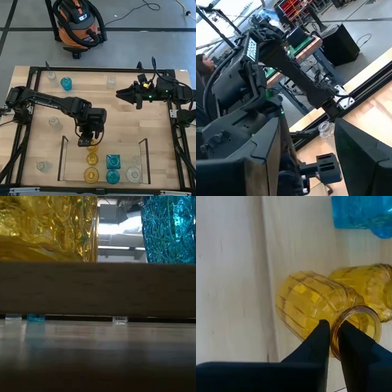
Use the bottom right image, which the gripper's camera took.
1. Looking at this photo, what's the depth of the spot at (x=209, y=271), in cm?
22.6
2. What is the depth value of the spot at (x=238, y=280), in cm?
23.7
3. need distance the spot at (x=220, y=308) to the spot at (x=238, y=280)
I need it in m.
0.042
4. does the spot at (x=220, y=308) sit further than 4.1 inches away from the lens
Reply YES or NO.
YES
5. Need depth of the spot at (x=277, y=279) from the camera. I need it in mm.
207
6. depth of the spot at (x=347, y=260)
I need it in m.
0.235
